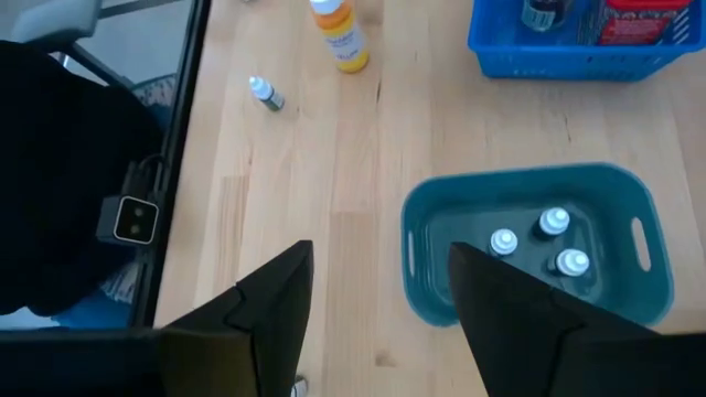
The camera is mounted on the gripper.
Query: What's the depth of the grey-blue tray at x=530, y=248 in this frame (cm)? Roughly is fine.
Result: 28 cm, roughly.
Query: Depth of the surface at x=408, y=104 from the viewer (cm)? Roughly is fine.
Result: Maybe 35 cm.
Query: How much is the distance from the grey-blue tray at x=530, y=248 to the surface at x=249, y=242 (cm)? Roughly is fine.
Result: Straight line: 25 cm.
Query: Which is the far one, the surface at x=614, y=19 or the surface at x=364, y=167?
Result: The surface at x=364, y=167 is further.
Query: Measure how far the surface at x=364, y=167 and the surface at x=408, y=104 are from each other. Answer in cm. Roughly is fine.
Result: 8 cm
